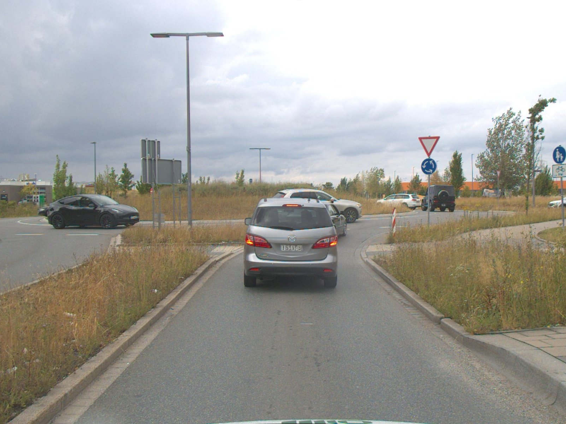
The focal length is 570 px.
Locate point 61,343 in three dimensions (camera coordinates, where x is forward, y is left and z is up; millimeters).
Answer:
(5228, 2006, -1133)

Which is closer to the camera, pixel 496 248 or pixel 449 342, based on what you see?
pixel 449 342

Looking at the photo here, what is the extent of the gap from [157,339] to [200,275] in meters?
4.99

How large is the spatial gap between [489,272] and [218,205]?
27.3 metres

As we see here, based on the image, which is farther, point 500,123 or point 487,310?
point 500,123

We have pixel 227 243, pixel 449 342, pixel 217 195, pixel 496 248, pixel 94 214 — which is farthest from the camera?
pixel 217 195

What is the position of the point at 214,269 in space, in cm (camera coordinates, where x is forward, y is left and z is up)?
(1306, 156, -125)

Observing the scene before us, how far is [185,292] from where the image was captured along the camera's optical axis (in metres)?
9.79

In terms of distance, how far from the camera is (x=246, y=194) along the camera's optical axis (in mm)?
36687

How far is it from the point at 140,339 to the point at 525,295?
14.8 ft

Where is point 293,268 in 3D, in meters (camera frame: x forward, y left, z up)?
(9.80, -0.17, -0.92)

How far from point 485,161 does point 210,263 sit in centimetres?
5947

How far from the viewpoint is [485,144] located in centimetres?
6830

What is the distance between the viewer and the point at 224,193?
37969mm

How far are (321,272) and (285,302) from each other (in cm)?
85

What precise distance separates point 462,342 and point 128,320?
12.8ft

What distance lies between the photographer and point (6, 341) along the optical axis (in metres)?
5.21

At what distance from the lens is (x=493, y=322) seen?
22.2ft

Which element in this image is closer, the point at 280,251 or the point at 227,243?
the point at 280,251

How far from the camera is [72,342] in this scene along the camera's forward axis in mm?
5852

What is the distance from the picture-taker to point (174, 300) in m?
8.78

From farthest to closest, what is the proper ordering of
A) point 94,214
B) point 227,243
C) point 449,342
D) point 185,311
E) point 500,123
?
point 500,123 → point 94,214 → point 227,243 → point 185,311 → point 449,342

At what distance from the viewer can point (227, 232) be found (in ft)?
67.7
